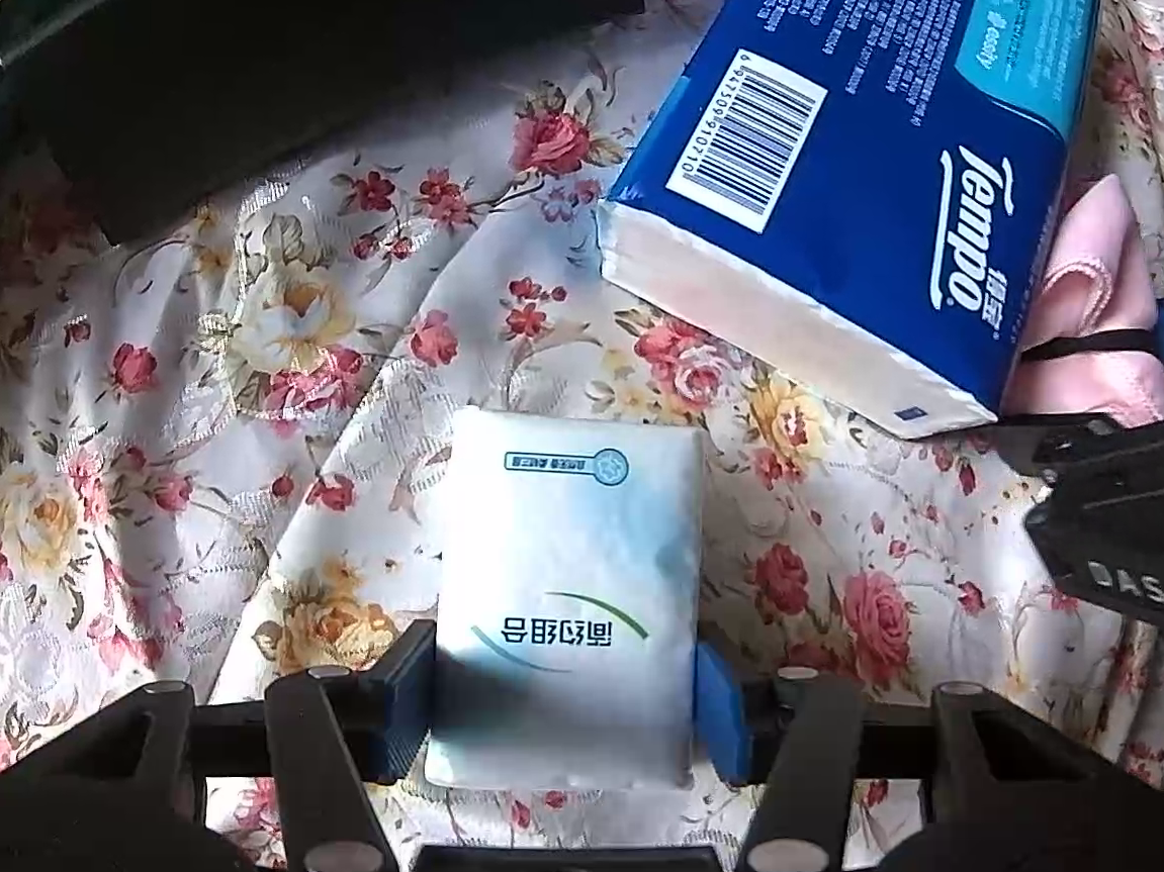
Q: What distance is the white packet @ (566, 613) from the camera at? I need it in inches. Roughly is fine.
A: 5in or so.
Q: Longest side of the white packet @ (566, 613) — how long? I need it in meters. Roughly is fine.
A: Around 0.07m, longest side.
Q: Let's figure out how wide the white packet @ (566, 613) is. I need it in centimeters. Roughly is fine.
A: I'd estimate 5cm.
